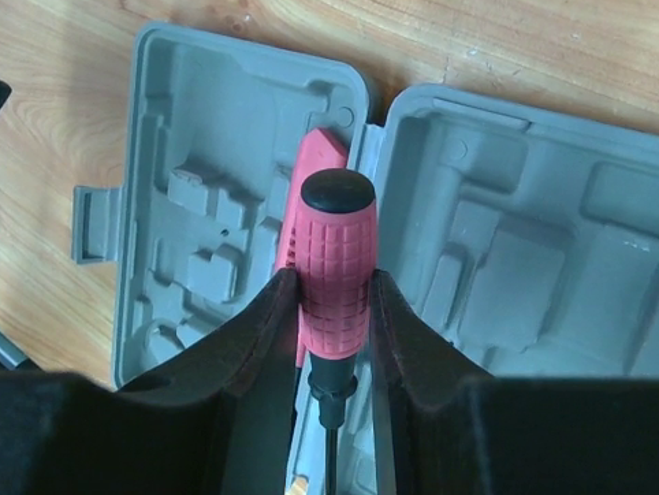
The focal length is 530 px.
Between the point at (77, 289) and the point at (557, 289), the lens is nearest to the point at (557, 289).
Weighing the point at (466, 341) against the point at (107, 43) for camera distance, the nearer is the point at (466, 341).
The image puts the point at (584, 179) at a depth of 0.172 m.
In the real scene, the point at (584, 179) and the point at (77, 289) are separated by 0.301 m, point to point.
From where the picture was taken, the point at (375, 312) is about 0.116 m away.
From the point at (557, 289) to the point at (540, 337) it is 0.020 m.
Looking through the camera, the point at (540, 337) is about 0.187 m away.
